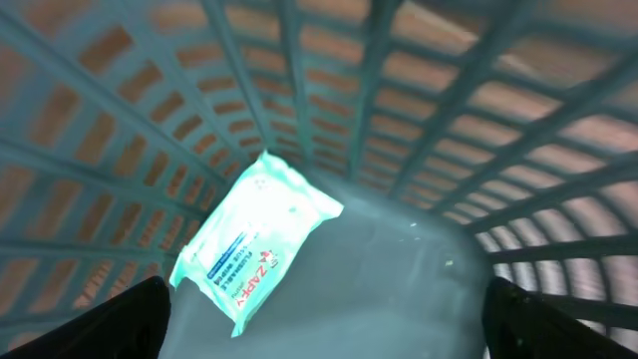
[INFO] the teal packet located at x=235, y=258 side relative to gripper (left/right): left
[INFO] the teal packet located at x=235, y=258 offset from the jaw tips along pointing direction: 118 millimeters
